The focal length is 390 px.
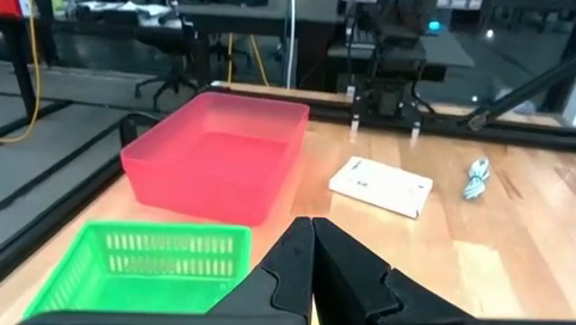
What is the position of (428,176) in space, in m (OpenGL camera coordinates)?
(0.206, -0.020, -0.581)

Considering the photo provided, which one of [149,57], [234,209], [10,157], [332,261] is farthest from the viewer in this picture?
[149,57]

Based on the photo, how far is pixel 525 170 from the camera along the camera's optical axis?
2.030 ft

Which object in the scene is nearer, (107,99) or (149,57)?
(107,99)

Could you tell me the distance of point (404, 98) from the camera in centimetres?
72.6

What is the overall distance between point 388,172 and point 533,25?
3.464m

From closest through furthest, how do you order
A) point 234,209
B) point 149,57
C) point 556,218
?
point 234,209 → point 556,218 → point 149,57

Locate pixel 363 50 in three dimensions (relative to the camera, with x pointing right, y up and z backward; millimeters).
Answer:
(184, 276, -975)

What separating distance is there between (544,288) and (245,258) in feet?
0.978

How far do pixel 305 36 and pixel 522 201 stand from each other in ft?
2.154

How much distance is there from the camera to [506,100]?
2.210 ft

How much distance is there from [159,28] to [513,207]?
1.837m

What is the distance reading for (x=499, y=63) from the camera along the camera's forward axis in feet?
11.118

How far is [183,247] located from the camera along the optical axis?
1.152 ft

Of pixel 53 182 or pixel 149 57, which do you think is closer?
pixel 53 182

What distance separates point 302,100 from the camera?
31.18 inches

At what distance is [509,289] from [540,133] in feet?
1.437

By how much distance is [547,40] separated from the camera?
3269 mm

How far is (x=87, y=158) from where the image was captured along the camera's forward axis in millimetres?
2247

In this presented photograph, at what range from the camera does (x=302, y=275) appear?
7.0cm

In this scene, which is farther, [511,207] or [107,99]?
[107,99]

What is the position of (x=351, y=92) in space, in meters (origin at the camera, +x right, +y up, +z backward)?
(0.140, 0.157, -0.884)

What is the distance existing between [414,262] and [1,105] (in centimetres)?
343.5
